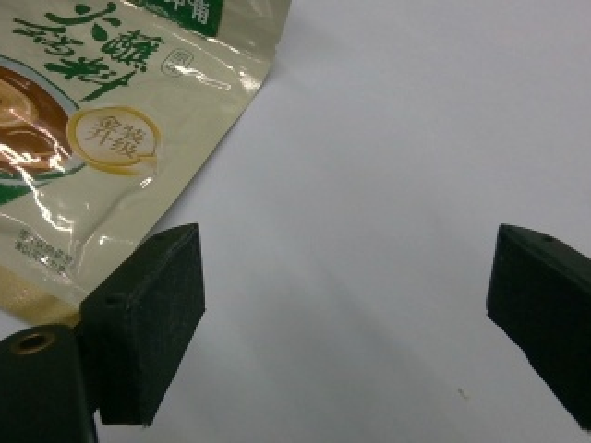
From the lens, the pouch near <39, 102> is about 0.134m away.
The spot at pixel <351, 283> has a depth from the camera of 0.142m.
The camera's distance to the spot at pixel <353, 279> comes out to 0.143m.
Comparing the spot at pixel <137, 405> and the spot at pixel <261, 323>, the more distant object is the spot at pixel <261, 323>.
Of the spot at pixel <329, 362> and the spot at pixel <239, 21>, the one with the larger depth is the spot at pixel <239, 21>.
